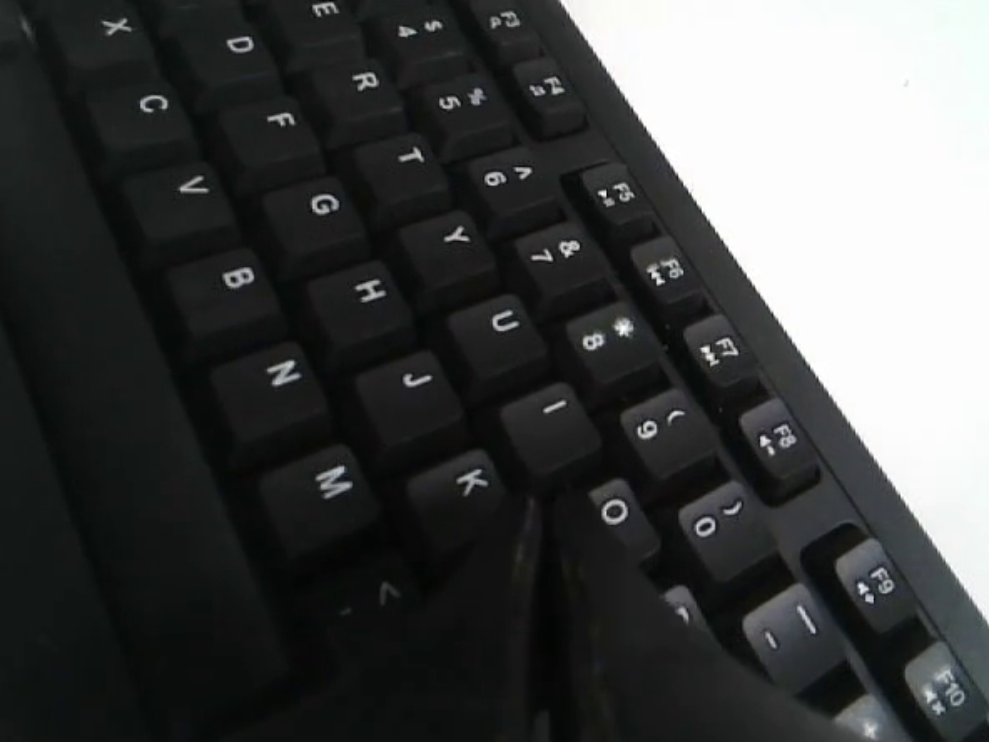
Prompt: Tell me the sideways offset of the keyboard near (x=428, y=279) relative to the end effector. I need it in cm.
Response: About 2.0 cm to the left, I think.

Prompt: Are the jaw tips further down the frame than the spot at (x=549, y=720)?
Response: No.

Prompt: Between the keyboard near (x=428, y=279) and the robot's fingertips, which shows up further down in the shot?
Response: The robot's fingertips are further down in the shot.

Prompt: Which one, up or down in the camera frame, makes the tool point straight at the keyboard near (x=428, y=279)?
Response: Move the hand up.

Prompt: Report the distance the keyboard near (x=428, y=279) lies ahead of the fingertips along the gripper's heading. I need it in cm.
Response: 4.0 cm more.

